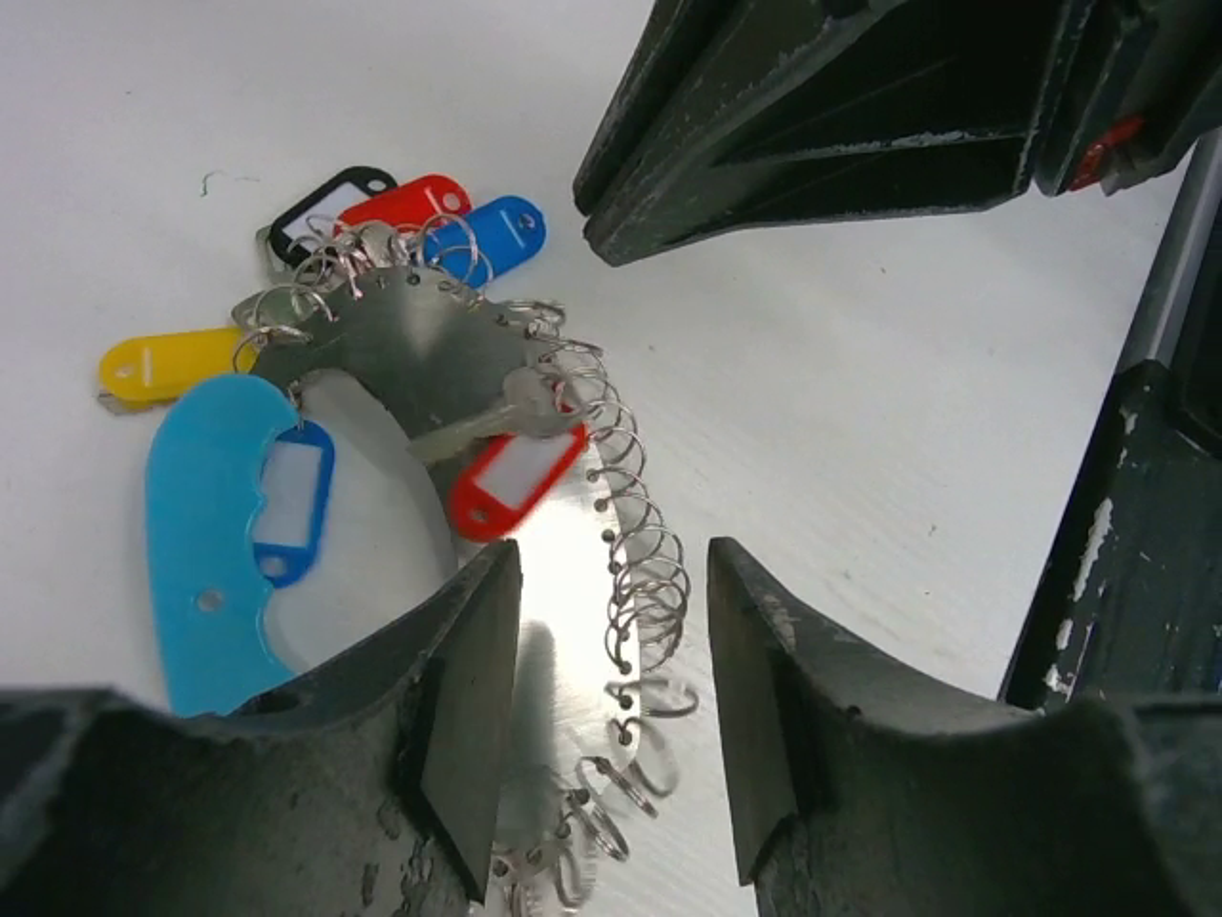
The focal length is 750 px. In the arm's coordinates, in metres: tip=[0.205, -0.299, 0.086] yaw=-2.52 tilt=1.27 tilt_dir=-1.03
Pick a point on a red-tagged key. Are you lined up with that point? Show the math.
Red-tagged key: at (493, 495)
Where the gripper would land if it went straight down: (555, 615)
Offset right in the image ≈ -0.019 m
Offset up in the image ≈ 0.030 m
Image right, in the arm's axes = (cos(yaw), sin(yaw)) = (cos(-2.52), sin(-2.52)) = (-0.813, -0.582)
Image up, in the arm's axes = (-sin(yaw), cos(yaw)) = (0.582, -0.813)
Move = offset right × image right + offset up × image up = -0.019 × (-0.813, -0.582) + 0.030 × (0.582, -0.813) = (0.033, -0.013) m
Goal = tip + move = (0.205, -0.299) + (0.033, -0.013) = (0.238, -0.312) m
Distance to move = √(0.033² + (-0.013)²) = 0.035 m
Lined up (within 0.02 m)? 0.035 ≥ 0.02, so no
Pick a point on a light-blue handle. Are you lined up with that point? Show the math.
Light-blue handle: at (214, 438)
Where the gripper would land if it went straight down: (555, 615)
Offset right in the image ≈ -0.094 m
Offset up in the image ≈ 0.042 m
Image right, in the arm's axes = (cos(yaw), sin(yaw)) = (cos(-2.52), sin(-2.52)) = (-0.813, -0.582)
Image up, in the arm's axes = (-sin(yaw), cos(yaw)) = (0.582, -0.813)
Move = offset right × image right + offset up × image up = -0.094 × (-0.813, -0.582) + 0.042 × (0.582, -0.813) = (0.101, 0.021) m
Goal = tip + move = (0.205, -0.299) + (0.101, 0.021) = (0.306, -0.278) m
Distance to move = √(0.101² + 0.021²) = 0.103 m
Lined up (within 0.02 m)? 0.103 ≥ 0.02, so no
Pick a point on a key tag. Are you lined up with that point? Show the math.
Key tag: at (510, 230)
Where the gripper would land if it went straight down: (555, 615)
Offset right in the image ≈ -0.019 m
Offset up in the image ≈ 0.124 m
Image right, in the arm's axes = (cos(yaw), sin(yaw)) = (cos(-2.52), sin(-2.52)) = (-0.813, -0.582)
Image up, in the arm's axes = (-sin(yaw), cos(yaw)) = (0.582, -0.813)
Move = offset right × image right + offset up × image up = -0.019 × (-0.813, -0.582) + 0.124 × (0.582, -0.813) = (0.088, -0.090) m
Goal = tip + move = (0.205, -0.299) + (0.088, -0.090) = (0.293, -0.389) m
Distance to move = √(0.088² + (-0.090)²) = 0.126 m
Lined up (within 0.02 m)? 0.126 ≥ 0.02, so no
